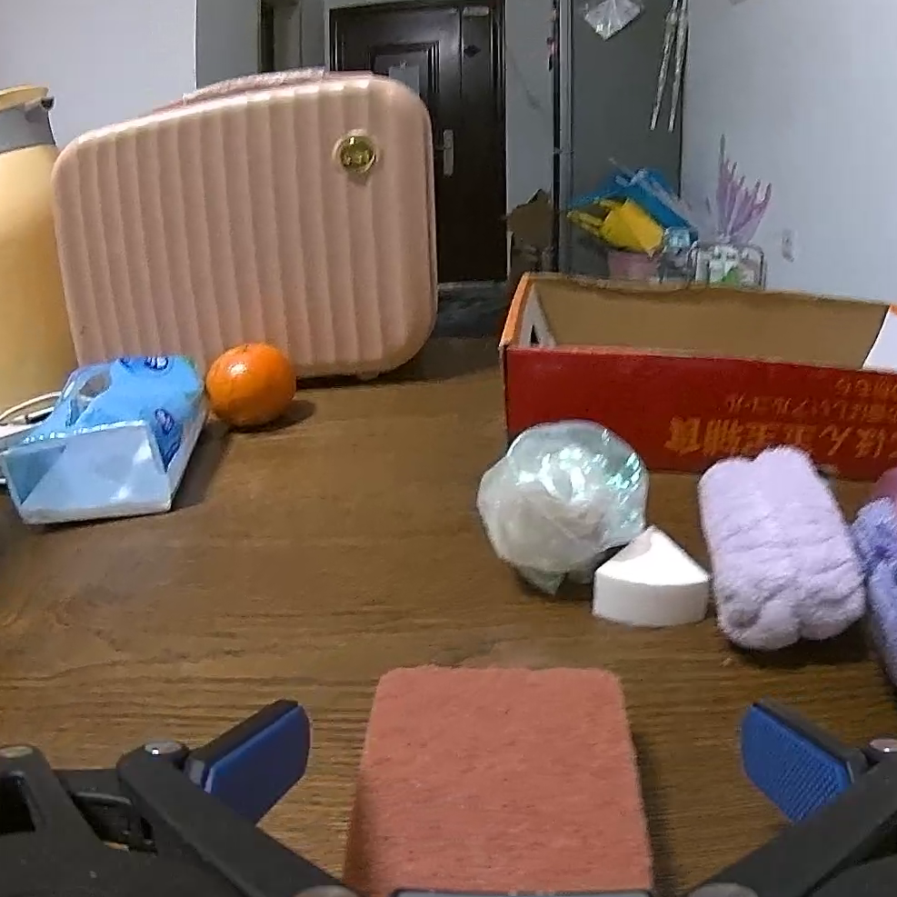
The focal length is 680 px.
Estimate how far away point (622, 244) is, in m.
2.52
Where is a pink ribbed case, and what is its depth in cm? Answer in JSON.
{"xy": [250, 229], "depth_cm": 42.9}
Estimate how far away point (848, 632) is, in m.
0.25
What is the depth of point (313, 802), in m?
0.19
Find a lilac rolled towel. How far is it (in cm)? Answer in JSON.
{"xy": [777, 556], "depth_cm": 22.3}
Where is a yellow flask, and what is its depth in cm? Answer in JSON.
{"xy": [9, 252], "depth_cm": 41.4}
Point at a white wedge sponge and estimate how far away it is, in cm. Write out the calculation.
Pixel: (650, 579)
Edge pixels: (614, 556), (682, 624)
Size in the image = √((682 − 614)² + (624 − 556)²) = 96 px
Real size ≈ 3.8 cm
Distance from the camera = focal length × real size / size in the image = 680 × 3.8 / 96 = 26.9 cm
